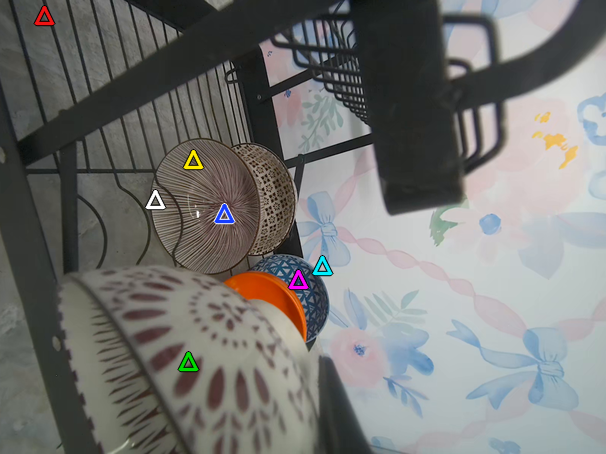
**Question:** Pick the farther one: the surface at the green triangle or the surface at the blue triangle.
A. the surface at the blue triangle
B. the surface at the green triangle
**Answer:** A

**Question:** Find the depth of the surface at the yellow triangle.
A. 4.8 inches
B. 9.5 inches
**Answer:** B

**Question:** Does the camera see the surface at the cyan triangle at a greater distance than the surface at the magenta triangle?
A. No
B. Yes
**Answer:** B

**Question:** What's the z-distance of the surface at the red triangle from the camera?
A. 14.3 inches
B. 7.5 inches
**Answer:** B

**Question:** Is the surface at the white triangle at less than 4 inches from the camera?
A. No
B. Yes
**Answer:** A

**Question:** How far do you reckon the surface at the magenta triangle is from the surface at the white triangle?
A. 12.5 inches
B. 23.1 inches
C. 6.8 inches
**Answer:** C

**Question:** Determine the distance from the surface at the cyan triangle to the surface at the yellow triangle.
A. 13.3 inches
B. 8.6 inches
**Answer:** A

